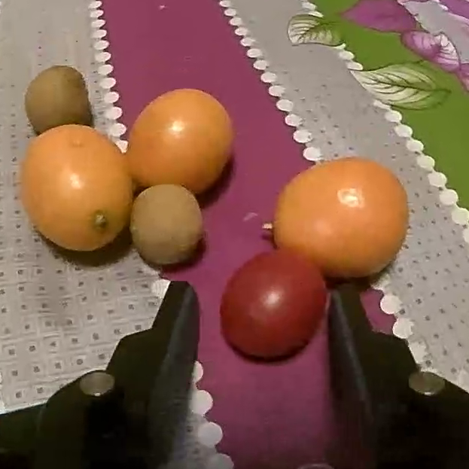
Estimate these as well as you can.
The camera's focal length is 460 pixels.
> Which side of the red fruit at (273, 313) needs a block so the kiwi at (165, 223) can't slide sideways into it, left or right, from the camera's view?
left
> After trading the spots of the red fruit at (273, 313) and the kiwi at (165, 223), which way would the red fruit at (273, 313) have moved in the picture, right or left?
left
